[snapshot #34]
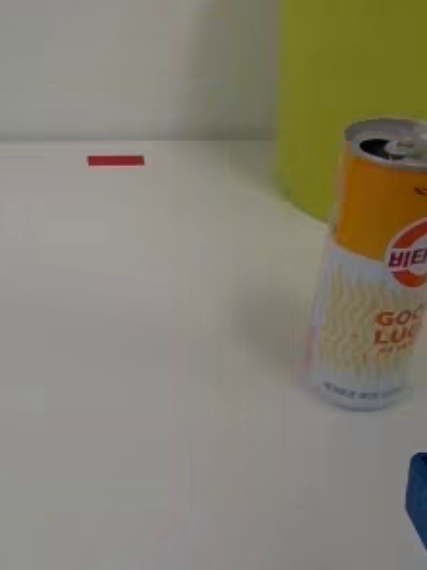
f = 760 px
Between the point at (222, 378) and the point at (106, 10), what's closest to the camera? the point at (222, 378)
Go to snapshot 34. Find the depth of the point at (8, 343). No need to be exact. approx. 0.41 meters
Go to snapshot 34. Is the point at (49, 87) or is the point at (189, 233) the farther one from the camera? the point at (49, 87)
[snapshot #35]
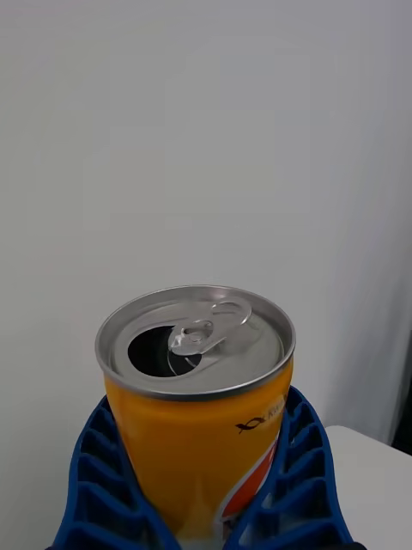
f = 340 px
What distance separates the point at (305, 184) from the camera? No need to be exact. approx. 0.37 meters
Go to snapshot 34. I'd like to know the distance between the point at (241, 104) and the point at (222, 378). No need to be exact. approx. 0.32 meters
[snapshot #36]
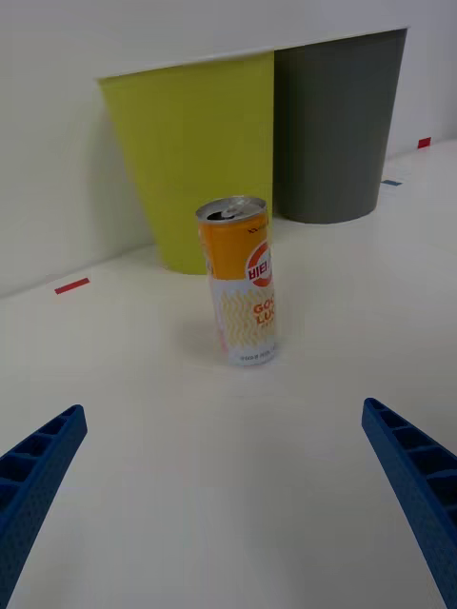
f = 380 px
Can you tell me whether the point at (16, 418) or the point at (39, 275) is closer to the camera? the point at (16, 418)
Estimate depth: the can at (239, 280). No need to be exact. approx. 0.27 meters
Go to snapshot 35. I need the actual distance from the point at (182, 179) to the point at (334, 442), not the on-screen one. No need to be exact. approx. 0.56 meters
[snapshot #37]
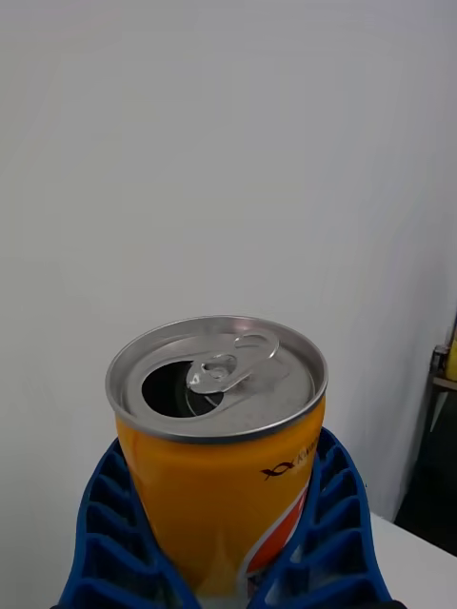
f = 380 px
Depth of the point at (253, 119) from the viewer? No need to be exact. approx. 0.30 meters
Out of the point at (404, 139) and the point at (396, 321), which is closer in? the point at (404, 139)
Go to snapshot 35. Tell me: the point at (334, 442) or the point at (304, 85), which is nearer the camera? the point at (304, 85)
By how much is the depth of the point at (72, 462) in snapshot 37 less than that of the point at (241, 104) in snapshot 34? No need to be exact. 0.40 meters
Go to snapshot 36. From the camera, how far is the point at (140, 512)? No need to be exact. approx. 0.22 meters
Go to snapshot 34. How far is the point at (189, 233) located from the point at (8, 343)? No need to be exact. approx. 0.16 meters
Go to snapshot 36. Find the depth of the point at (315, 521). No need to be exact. approx. 0.20 meters
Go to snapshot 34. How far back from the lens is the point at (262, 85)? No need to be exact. approx. 0.63 meters
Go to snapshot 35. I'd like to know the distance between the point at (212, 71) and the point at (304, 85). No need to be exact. approx. 0.14 meters
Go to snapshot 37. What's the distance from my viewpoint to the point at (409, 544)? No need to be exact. approx. 0.61 meters
